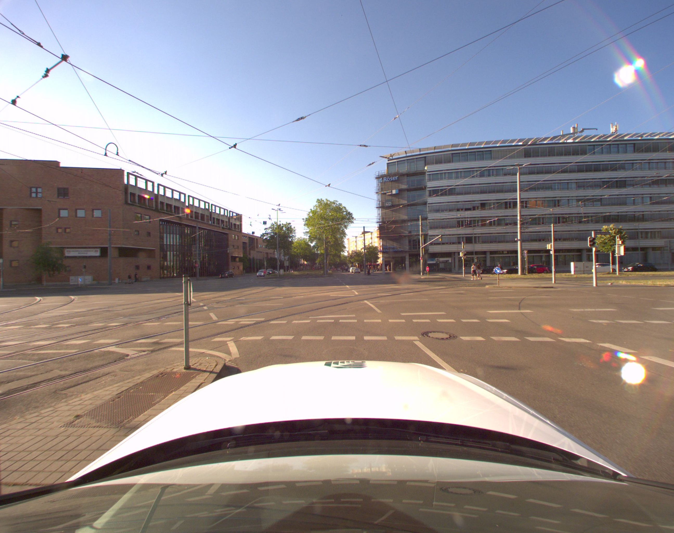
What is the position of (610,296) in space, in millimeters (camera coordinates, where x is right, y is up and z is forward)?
(12597, -1470, 11808)

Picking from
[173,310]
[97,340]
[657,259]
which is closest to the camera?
[97,340]

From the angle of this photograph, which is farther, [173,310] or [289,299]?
[289,299]

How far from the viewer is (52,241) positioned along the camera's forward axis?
143 ft

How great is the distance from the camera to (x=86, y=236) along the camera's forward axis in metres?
44.3

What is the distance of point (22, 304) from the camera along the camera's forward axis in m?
14.2

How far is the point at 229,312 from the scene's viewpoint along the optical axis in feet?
31.1

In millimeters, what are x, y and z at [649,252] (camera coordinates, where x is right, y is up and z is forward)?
(58941, 2412, 48280)

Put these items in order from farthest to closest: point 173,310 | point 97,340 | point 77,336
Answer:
point 173,310, point 77,336, point 97,340

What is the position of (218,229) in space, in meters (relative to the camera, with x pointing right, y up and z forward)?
(-35.18, 10.08, 72.19)

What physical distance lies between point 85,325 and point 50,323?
1.25 m

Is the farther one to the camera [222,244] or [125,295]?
[222,244]

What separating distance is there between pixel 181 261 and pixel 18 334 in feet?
186

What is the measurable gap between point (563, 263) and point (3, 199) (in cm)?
10160

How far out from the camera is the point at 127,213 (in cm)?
4622

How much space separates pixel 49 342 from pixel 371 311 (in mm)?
8556

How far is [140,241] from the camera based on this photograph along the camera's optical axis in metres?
48.6

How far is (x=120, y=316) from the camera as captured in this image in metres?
9.36

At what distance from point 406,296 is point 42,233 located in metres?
62.9

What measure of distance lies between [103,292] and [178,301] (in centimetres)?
1380

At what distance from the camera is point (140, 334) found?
6506 millimetres

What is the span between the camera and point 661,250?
44.3 metres

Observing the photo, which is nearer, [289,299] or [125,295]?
[289,299]
